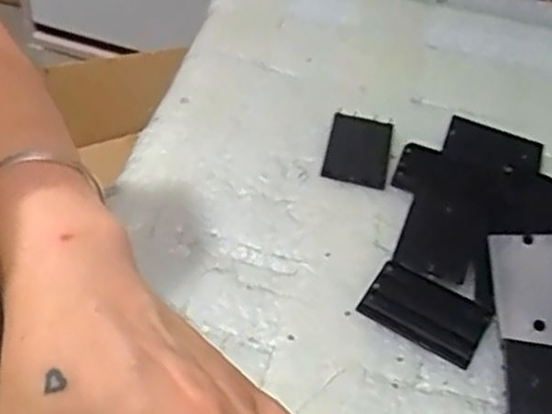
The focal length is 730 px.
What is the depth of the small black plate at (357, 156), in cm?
41.2
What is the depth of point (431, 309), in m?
0.335
